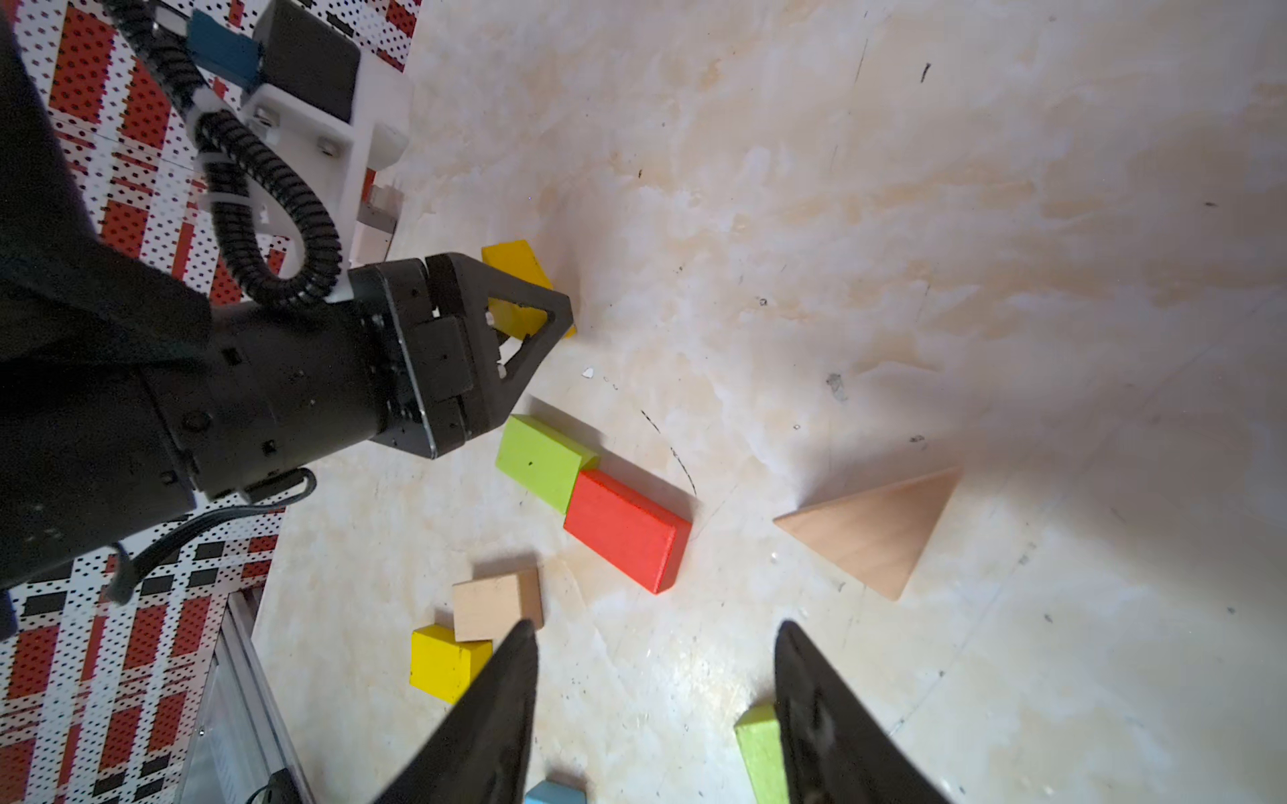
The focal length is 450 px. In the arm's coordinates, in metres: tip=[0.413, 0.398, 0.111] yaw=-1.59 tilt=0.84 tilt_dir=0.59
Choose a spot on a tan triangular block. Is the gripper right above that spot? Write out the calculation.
Tan triangular block: pixel (873, 530)
Going straight down, the gripper lands at: (784, 581)
Error right in the image ≈ 0.038 m
Error up in the image ≈ 0.021 m
Image right, in the arm's axes = (cos(yaw), sin(yaw)) = (cos(-1.59), sin(-1.59)) = (-0.019, -1.000)
Image up, in the arm's axes = (-sin(yaw), cos(yaw)) = (1.000, -0.019)
Move = error right × image right + error up × image up = 0.038 × (-0.019, -1.000) + 0.021 × (1.000, -0.019) = (0.020, -0.038) m
New position = tip + move = (0.413, 0.398) + (0.020, -0.038) = (0.433, 0.360) m
Length of the move = √(0.020² + (-0.038)²) = 0.043 m
Lined up (within 0.02 m)? 0.043 ≥ 0.02, so no
